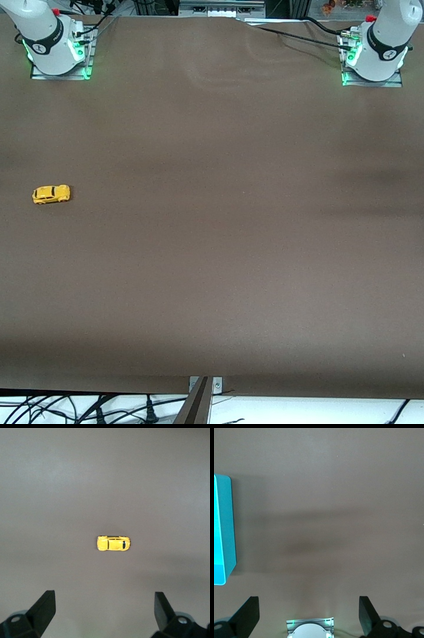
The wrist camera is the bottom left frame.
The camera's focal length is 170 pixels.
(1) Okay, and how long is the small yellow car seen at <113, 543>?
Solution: 10.6 cm.
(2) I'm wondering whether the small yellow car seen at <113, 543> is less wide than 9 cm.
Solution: Yes.
